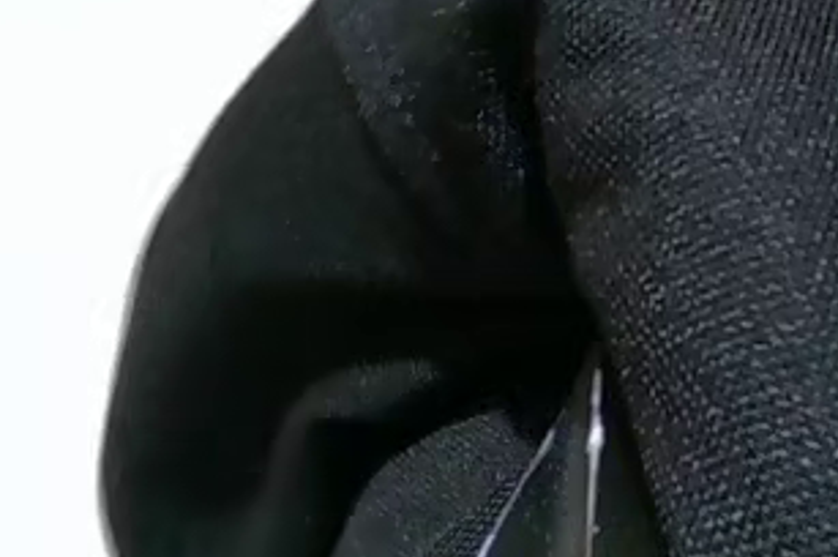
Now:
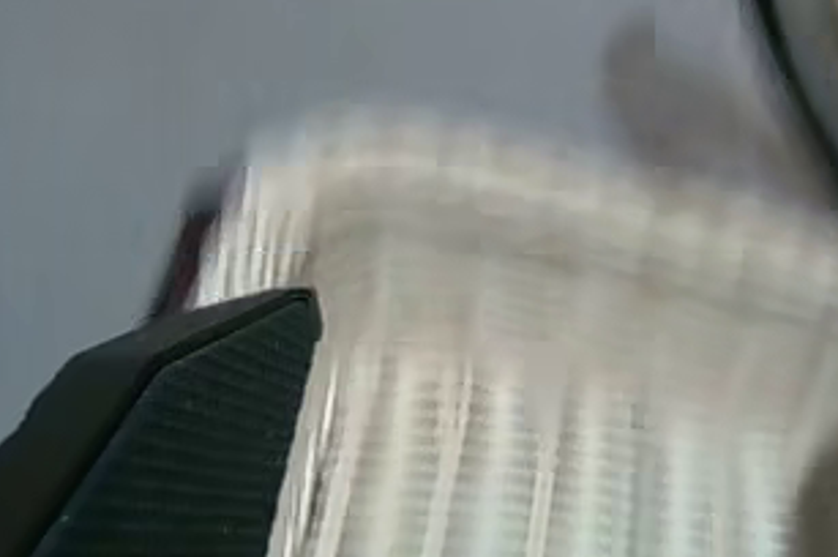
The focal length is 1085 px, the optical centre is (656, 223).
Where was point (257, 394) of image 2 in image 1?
on the gripper
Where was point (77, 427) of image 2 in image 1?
on the gripper
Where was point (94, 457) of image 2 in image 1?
on the gripper
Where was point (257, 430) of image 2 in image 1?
on the gripper
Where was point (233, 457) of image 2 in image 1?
on the gripper
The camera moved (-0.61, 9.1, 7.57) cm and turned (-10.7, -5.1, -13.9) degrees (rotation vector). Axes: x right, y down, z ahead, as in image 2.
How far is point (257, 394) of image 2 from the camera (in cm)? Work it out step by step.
Same point in image 1: it moves with the camera, so can't triangulate
Estimated depth: about 9.3 cm
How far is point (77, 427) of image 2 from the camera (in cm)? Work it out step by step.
Same point in image 1: it moves with the camera, so can't triangulate
Estimated depth: about 7.3 cm
